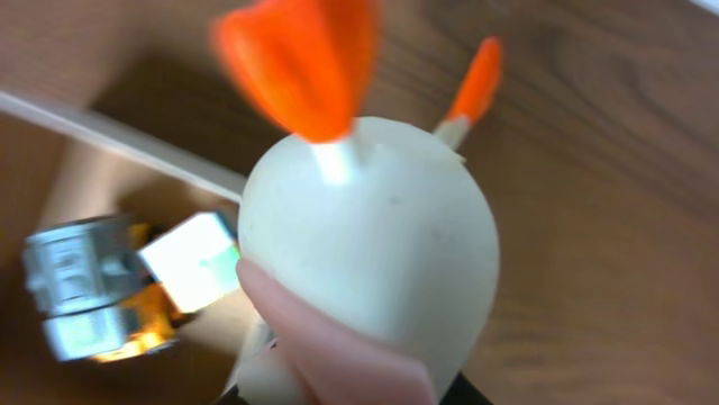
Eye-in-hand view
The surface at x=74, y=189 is 0 cm above the table.
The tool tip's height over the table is 20 cm.
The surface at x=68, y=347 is 7 cm above the table.
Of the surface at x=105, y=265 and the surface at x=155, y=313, the surface at x=155, y=313 is lower.
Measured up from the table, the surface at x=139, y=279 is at 4 cm.
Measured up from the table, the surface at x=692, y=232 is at 0 cm.
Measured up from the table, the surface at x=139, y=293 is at 5 cm.
